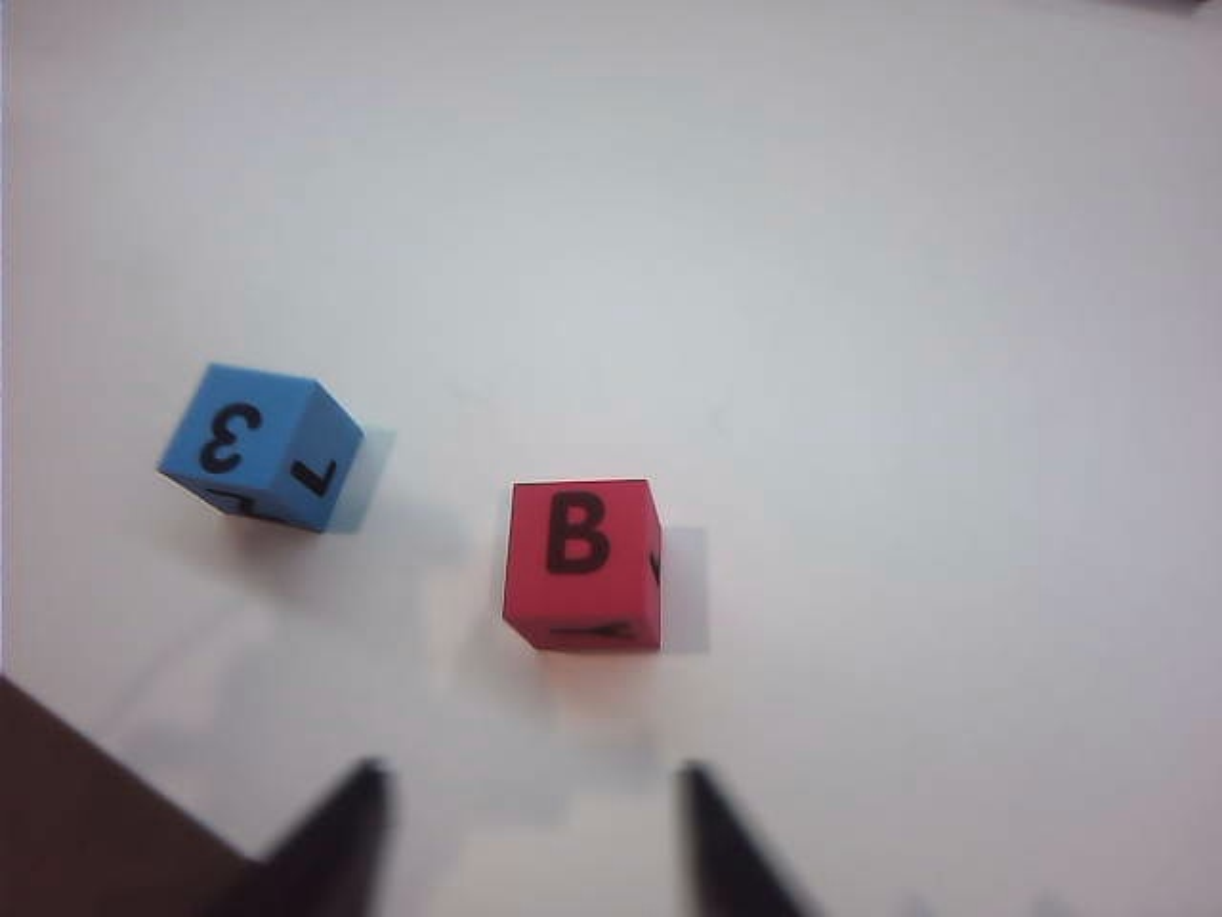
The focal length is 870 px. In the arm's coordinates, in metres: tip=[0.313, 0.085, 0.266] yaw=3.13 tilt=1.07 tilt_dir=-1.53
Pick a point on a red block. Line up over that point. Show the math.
Red block: at (583, 572)
Spot straight below the gripper: (665, 904)
Gap right in the picture ≈ -0.025 m
Gap up in the picture ≈ 0.101 m
Picture right, in the arm's axes = (cos(yaw), sin(yaw)) = (cos(3.13), sin(3.13)) = (-1.000, 0.012)
Picture up, in the arm's axes = (-sin(yaw), cos(yaw)) = (-0.012, -1.000)
Move = gap right × picture right + gap up × picture up = -0.025 × (-1.000, 0.012) + 0.101 × (-0.012, -1.000) = (0.024, -0.101) m
New position = tip + move = (0.313, 0.085) + (0.024, -0.101) = (0.337, -0.016) m
Length of the move = √(0.024² + (-0.101)²) = 0.104 m
Lined up before the move (within 0.02 m)? 0.104 ≥ 0.02, so no
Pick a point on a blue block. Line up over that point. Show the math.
Blue block: at (264, 444)
Spot straight below the gripper: (665, 904)
Gap right in the picture ≈ -0.156 m
Gap up in the picture ≈ 0.158 m
Picture right, in the arm's axes = (cos(yaw), sin(yaw)) = (cos(3.13), sin(3.13)) = (-1.000, 0.012)
Picture up, in the arm's axes = (-sin(yaw), cos(yaw)) = (-0.012, -1.000)
Move = gap right × picture right + gap up × picture up = -0.156 × (-1.000, 0.012) + 0.158 × (-0.012, -1.000) = (0.154, -0.160) m
New position = tip + move = (0.313, 0.085) + (0.154, -0.160) = (0.467, -0.075) m
Length of the move = √(0.154² + (-0.160)²) = 0.222 m
Lined up before the move (within 0.02 m)? 0.222 ≥ 0.02, so no
